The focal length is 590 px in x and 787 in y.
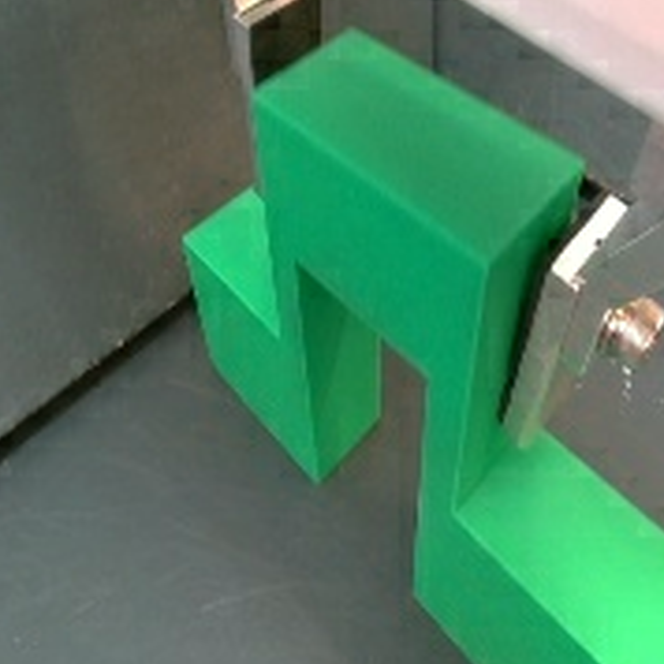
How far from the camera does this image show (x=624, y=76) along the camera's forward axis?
0.065 meters

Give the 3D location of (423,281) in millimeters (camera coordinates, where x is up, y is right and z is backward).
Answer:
(7, 16, -105)

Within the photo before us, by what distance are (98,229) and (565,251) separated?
17.1cm

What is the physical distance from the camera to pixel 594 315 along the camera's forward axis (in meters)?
0.104

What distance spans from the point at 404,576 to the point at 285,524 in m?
0.039

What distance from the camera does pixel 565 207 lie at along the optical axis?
0.347 ft

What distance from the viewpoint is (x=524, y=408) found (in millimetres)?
119

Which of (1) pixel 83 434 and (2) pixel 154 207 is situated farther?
(2) pixel 154 207

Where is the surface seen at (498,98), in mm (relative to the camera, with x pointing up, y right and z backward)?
(85, 81, -287)

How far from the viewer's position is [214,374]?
219mm

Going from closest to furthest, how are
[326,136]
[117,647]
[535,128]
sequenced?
[326,136]
[117,647]
[535,128]

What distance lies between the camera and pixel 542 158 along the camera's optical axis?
0.106 meters

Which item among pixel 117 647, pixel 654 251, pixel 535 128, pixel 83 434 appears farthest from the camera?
pixel 535 128

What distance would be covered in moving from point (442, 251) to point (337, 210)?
0.088 ft

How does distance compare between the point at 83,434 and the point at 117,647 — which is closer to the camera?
the point at 117,647

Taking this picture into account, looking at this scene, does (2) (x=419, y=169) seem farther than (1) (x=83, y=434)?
No

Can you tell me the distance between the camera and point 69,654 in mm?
163

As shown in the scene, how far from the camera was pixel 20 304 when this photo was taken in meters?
0.203

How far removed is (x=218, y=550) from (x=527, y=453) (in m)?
0.096

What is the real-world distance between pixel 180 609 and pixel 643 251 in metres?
0.141

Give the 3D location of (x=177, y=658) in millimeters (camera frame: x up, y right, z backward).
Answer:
(-69, -44, -161)

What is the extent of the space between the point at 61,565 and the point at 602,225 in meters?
0.167

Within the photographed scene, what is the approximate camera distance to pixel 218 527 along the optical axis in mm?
183
